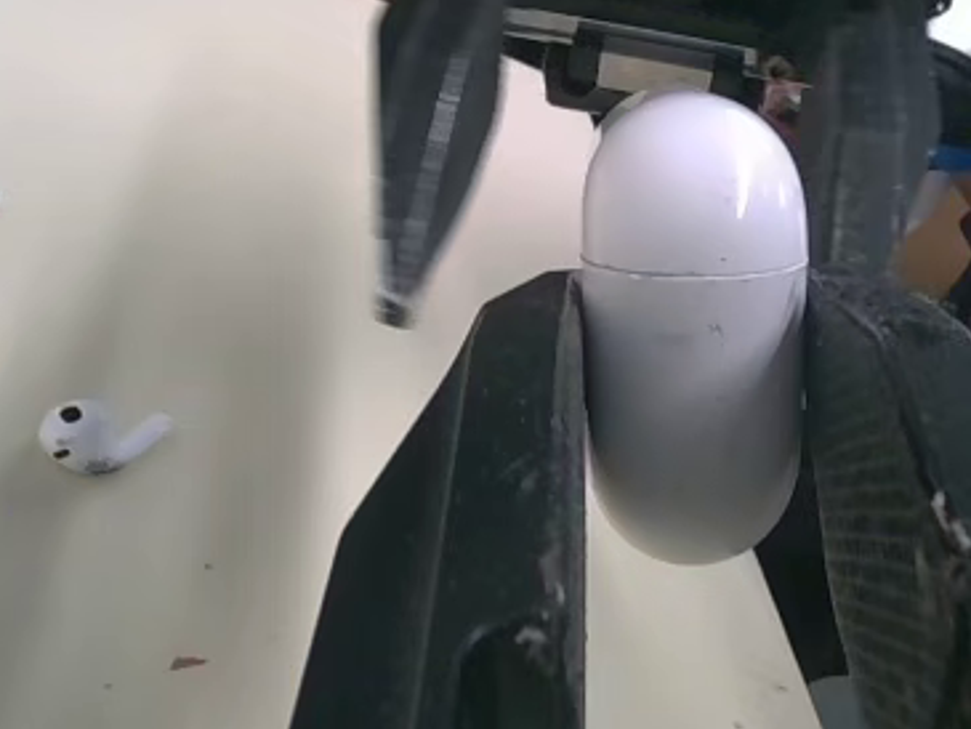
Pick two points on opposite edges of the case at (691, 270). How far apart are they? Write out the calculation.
Actual size ≈ 4.2 cm
Opposite edges: (678, 562), (699, 94)
Apparent size = √((699 - 678)² + (562 - 94)²) = 468 px
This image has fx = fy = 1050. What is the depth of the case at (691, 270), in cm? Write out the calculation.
Depth = focal length · actual size / apparent size = 1050 · 4.2 / 468 = 9.4 cm
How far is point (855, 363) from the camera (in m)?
0.08
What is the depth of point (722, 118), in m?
0.09
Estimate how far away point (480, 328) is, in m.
0.08
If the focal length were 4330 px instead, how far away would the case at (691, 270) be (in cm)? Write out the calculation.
Depth = focal length · actual size / apparent size = 4330 · 4.2 / 468 = 38.9 cm
